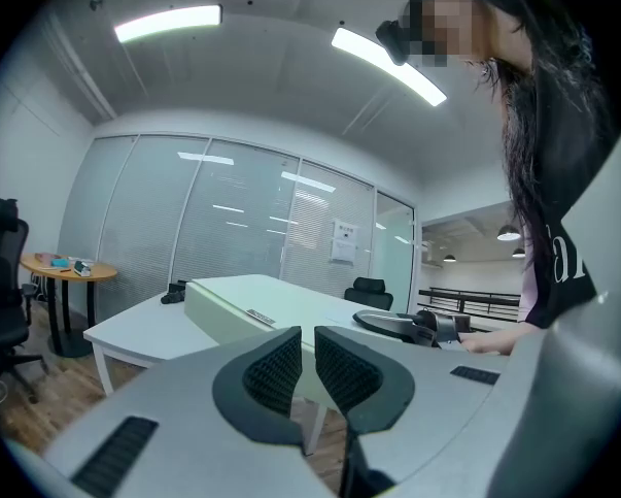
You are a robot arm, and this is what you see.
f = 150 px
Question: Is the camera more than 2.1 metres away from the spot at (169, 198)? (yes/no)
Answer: No.

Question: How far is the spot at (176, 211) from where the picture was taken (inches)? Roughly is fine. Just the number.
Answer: 47

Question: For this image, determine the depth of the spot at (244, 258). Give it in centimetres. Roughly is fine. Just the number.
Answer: 139

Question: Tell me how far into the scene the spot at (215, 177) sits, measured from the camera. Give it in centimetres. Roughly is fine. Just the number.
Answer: 134

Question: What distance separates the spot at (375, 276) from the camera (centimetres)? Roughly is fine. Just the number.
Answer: 188

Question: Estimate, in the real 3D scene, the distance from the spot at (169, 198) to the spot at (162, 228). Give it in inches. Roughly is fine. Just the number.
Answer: 12

